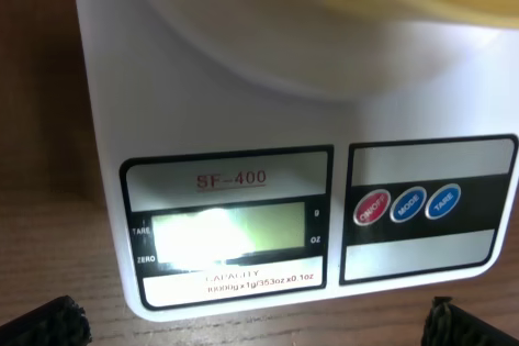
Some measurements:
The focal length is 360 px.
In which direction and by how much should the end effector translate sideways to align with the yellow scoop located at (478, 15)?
It's 0.037m right.
